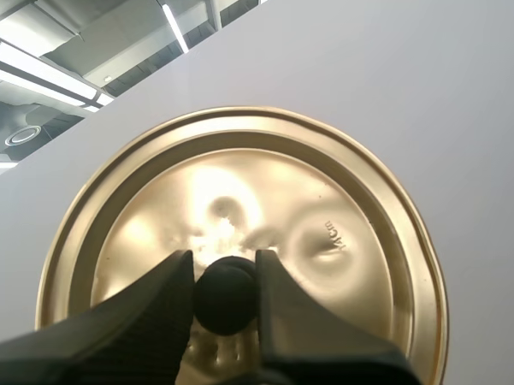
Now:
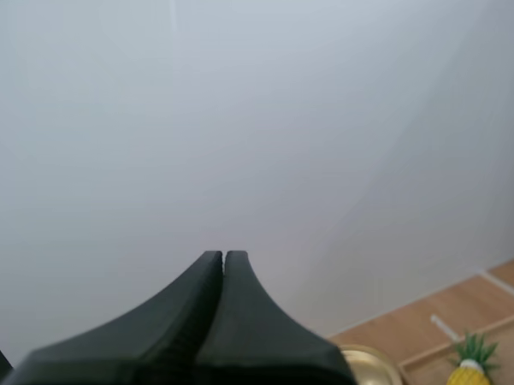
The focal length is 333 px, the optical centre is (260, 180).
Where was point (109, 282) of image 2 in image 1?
out of view
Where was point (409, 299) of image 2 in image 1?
out of view
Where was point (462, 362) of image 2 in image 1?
out of view
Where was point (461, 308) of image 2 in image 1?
out of view
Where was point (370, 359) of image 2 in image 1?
out of view
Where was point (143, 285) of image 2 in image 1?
out of view
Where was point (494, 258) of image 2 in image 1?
out of view
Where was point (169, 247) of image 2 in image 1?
out of view
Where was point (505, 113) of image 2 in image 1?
out of view
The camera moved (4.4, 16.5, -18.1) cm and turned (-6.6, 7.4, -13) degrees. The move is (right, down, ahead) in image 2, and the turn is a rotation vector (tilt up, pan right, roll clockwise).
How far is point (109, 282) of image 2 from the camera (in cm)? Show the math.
Same point in image 1: out of view, so can't triangulate
Estimated depth ~ 61.6 cm
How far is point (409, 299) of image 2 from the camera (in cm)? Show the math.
Same point in image 1: out of view, so can't triangulate
Estimated depth ~ 72.7 cm
